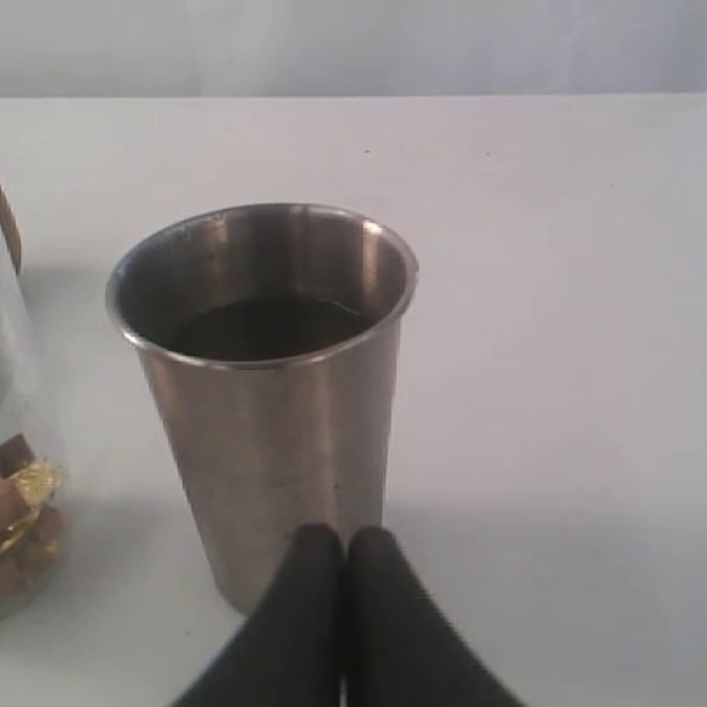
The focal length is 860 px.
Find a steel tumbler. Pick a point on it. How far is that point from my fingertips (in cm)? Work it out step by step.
Where the fingertips would meet: pixel (343, 626), depth ≈ 12.0 cm
Steel tumbler: pixel (267, 385), depth ≈ 21.6 cm
Forward = object depth - fingertip depth = 21.6 - 12.0 = 9.6 cm
Right of the fingertips ≈ -1.8 cm
Down from the fingertips ≈ -3.3 cm
Total distance = √(forward² + right² + down²) = √(9.6² + (-1.8)² + (-3.3)²) = 10.3 cm
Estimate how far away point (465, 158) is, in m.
0.597
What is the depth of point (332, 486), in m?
0.256
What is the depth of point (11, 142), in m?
0.663
